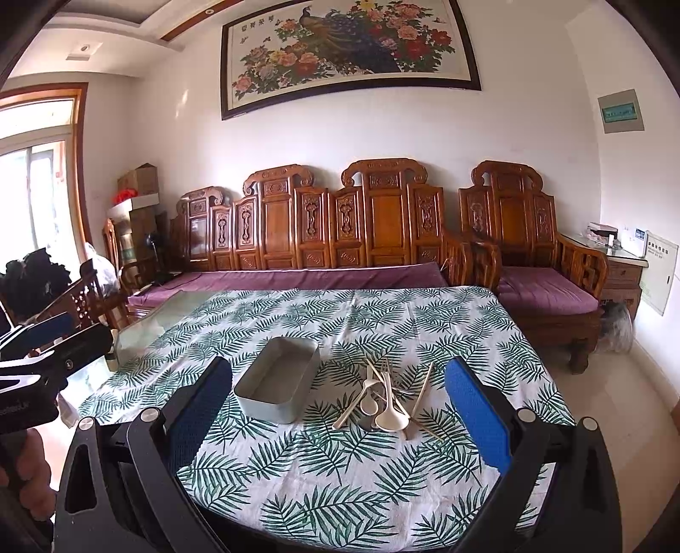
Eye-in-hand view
camera-to-spot at (313, 116) distance	1.44 m
the spot at (307, 116) depth estimate	1.45 m
Euclidean distance the spot at (307, 116) to the spot at (184, 322)	1.44 m
measured depth of the spot at (184, 322)	0.82 m
farther item, the spot at (431, 386) vs the spot at (296, 69)	The spot at (296, 69)
closest to lens, the spot at (314, 68) or the spot at (502, 288)	The spot at (502, 288)
